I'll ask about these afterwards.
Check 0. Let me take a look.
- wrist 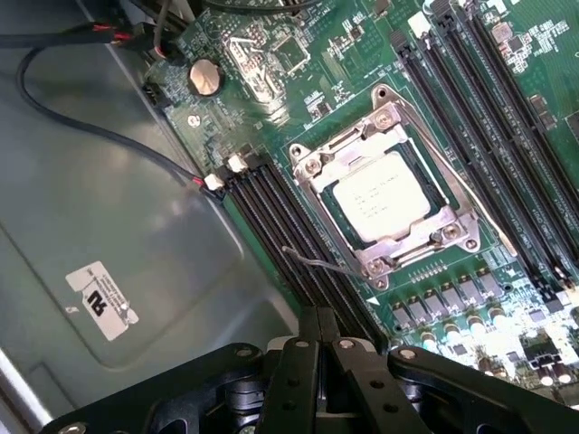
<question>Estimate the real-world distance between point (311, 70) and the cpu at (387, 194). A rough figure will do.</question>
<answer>3 in</answer>
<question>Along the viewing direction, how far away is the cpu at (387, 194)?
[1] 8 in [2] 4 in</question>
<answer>1</answer>
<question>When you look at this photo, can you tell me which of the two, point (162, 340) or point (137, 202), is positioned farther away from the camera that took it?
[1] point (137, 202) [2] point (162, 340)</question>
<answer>1</answer>
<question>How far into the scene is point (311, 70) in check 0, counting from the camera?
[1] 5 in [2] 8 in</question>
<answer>2</answer>
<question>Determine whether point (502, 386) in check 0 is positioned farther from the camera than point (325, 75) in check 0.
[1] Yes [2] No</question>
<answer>2</answer>
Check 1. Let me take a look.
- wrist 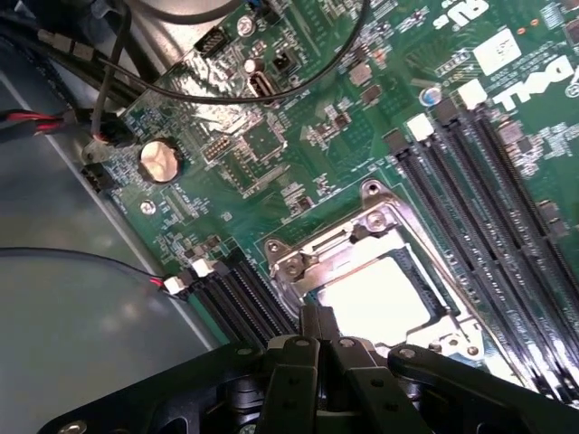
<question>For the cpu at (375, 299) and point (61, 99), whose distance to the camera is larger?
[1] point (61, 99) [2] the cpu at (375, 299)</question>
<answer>1</answer>
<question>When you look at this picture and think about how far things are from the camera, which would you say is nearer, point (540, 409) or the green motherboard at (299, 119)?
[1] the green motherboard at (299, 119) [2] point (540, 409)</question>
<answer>2</answer>
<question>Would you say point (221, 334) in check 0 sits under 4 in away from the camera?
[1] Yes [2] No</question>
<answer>2</answer>
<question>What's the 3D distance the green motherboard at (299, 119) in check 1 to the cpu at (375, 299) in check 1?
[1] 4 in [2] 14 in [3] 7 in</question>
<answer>1</answer>
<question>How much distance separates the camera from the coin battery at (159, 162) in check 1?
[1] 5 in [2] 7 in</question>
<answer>2</answer>
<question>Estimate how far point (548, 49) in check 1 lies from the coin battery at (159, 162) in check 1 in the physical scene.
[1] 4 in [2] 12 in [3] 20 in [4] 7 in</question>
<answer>4</answer>
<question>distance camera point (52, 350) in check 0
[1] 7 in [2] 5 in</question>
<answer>2</answer>
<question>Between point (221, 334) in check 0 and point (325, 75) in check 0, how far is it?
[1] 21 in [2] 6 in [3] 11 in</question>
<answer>2</answer>
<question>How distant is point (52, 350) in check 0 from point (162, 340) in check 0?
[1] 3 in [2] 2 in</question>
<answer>2</answer>
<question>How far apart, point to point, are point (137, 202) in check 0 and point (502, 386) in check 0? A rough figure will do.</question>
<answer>7 in</answer>
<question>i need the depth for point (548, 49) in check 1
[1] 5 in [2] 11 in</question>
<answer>1</answer>
